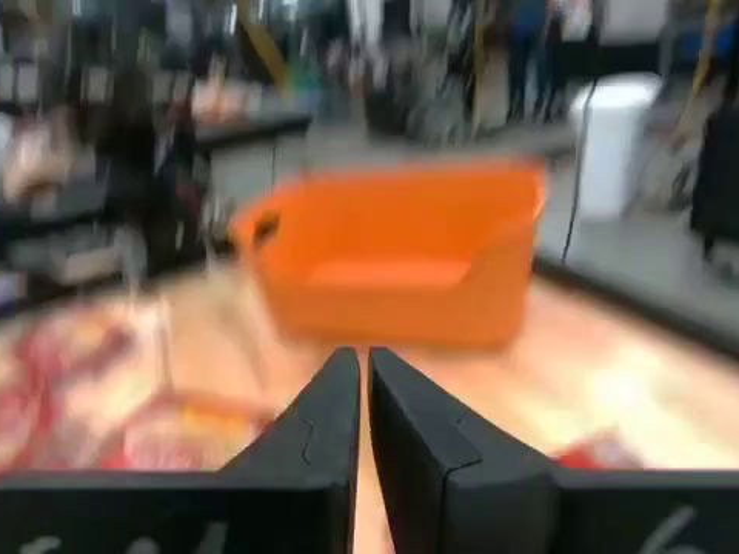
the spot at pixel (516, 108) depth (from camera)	173 inches.
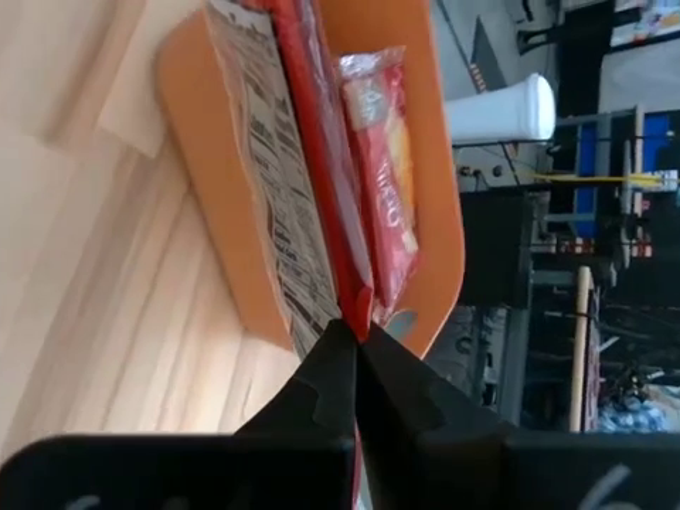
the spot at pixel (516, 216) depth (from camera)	92 inches.
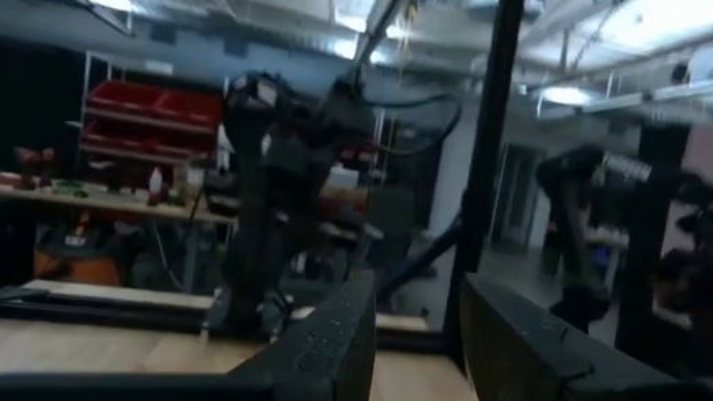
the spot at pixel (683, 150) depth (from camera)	95 inches.
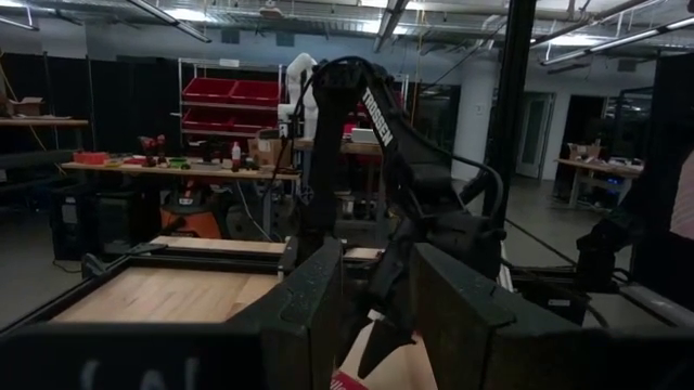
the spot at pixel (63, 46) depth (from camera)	174 inches.
